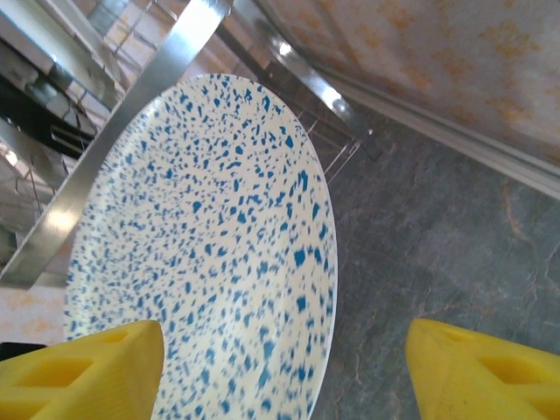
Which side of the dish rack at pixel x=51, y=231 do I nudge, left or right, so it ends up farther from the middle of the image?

right

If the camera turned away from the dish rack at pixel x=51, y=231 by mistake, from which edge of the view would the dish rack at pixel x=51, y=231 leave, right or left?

left

